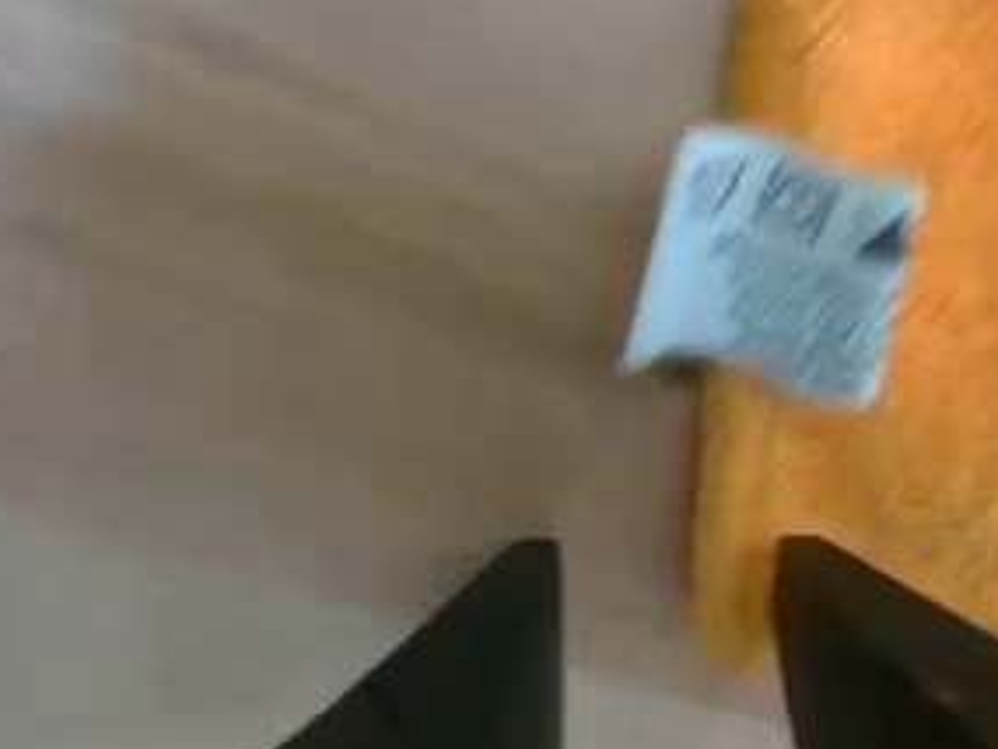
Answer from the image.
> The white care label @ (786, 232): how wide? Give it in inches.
The white care label @ (786, 232) measures 0.8 inches across.
